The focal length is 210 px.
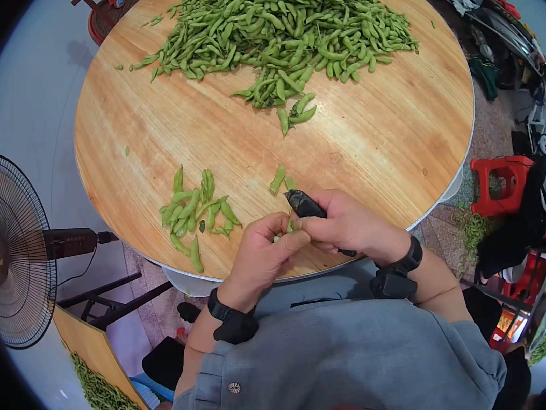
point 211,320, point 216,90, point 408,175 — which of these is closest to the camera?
point 211,320

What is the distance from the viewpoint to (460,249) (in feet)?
3.037

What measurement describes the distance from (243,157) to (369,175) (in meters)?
0.195

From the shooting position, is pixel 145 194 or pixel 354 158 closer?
pixel 354 158

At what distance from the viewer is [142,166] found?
33.5 cm

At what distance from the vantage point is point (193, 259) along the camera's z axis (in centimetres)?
31.1

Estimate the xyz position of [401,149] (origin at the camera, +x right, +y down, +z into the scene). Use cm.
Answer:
(21.1, -9.0, 29.0)

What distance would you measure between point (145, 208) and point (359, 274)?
39.6cm

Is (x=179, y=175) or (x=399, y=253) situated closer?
(x=399, y=253)

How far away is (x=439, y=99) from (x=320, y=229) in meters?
0.374

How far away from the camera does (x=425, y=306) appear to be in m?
0.221

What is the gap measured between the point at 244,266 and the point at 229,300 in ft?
0.187

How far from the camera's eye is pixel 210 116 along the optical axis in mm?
320

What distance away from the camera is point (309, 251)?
30.4 centimetres

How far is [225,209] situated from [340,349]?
241mm

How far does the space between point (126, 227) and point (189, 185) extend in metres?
0.170

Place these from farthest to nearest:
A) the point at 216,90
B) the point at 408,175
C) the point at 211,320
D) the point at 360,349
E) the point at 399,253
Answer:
the point at 216,90, the point at 408,175, the point at 211,320, the point at 399,253, the point at 360,349

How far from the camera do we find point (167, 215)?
31.1 centimetres

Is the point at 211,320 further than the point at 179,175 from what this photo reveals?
No

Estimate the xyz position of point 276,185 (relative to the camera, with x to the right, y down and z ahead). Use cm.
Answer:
(0.4, -2.8, 30.4)

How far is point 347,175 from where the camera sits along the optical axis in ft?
0.979

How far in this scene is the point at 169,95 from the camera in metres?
0.332

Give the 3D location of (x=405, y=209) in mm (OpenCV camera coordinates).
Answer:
(212, 9, 288)
